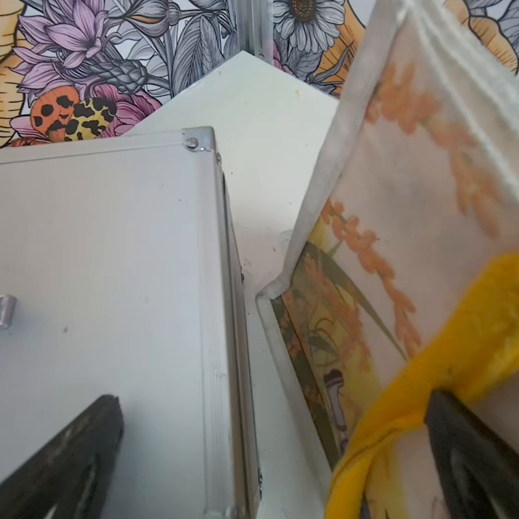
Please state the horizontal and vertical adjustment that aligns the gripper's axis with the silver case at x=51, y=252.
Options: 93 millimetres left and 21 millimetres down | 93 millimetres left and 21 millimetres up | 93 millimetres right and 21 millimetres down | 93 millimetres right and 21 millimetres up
93 millimetres left and 21 millimetres up
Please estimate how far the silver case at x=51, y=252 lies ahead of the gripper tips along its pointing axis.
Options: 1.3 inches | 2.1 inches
2.1 inches
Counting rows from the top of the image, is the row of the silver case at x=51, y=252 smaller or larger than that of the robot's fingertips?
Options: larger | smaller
smaller
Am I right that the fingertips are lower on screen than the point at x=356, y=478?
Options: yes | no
no
